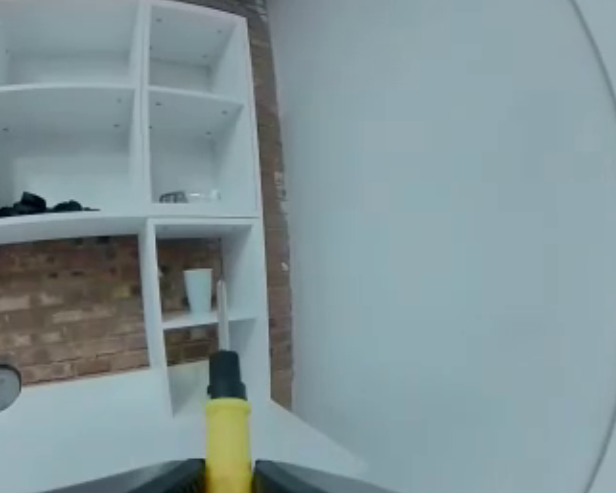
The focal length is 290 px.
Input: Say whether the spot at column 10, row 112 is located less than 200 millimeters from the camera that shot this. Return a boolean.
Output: False
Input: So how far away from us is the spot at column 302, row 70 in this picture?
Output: 1135 millimeters.
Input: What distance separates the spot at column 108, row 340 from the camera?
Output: 745 millimeters.
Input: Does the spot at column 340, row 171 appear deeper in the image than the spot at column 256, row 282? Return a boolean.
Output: True
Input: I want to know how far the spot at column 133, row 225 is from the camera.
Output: 670 millimeters.
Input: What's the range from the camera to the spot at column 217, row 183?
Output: 933 millimeters.
